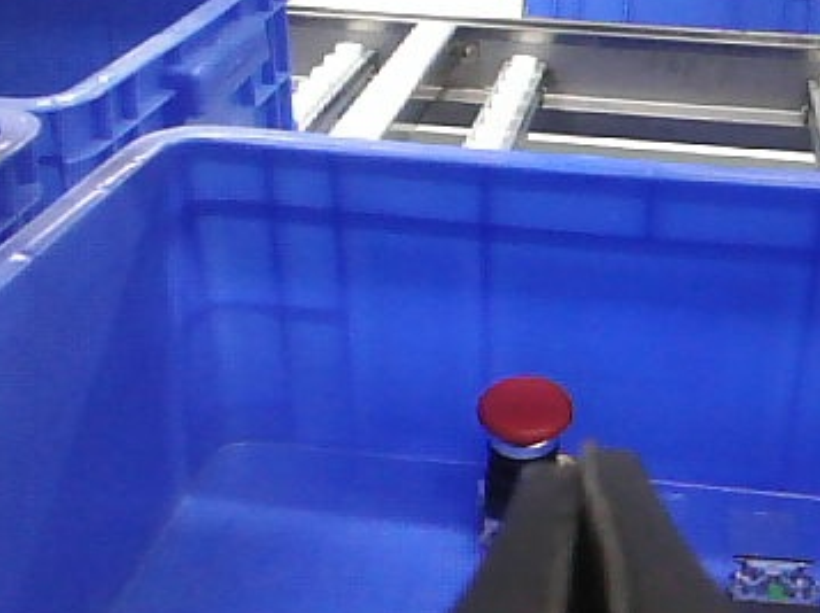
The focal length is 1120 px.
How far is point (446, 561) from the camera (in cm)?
47.0
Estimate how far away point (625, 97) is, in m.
1.10
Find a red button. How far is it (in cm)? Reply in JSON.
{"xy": [524, 409], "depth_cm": 44.1}
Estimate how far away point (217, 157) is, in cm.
46.5
